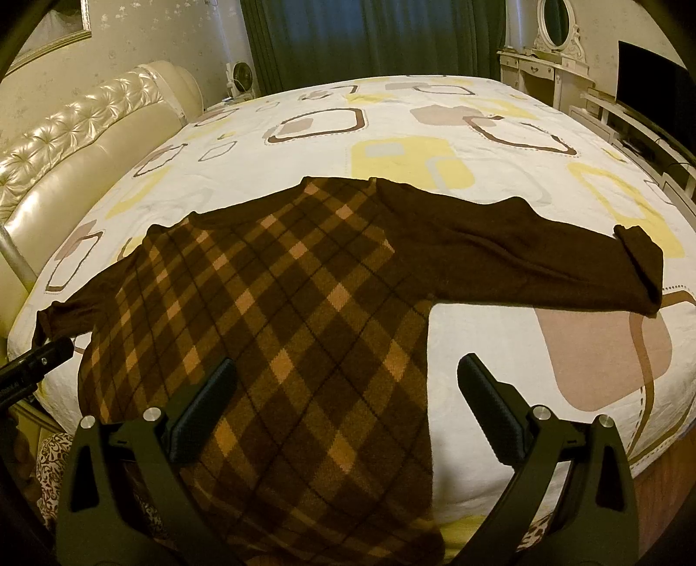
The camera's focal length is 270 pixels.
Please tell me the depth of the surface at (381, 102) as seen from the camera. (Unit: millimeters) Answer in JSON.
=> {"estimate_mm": 667}
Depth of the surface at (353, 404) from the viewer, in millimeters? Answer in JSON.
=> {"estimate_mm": 154}
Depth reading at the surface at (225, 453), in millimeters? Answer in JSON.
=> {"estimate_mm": 140}
